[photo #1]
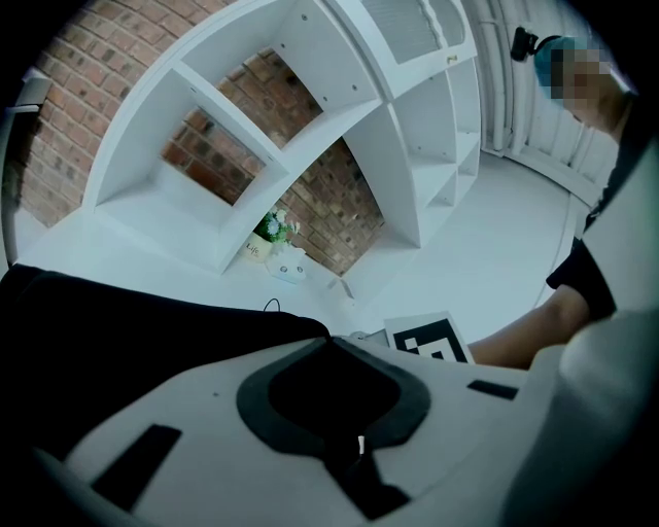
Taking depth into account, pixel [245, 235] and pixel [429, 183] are 69.5 cm apart.
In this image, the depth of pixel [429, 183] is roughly 54.0 cm.
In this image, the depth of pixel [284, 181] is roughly 25.3 cm.
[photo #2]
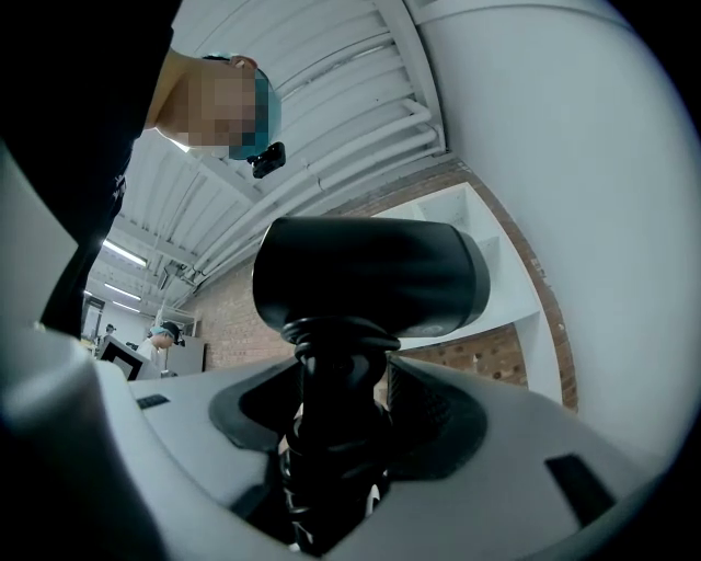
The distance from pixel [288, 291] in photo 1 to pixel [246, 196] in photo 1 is 30.5 cm.
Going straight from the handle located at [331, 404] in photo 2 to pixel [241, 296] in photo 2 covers 211.9 cm.
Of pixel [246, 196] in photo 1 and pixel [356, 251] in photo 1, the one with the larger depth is pixel [356, 251] in photo 1.
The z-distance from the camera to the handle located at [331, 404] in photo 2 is 8.7 cm.
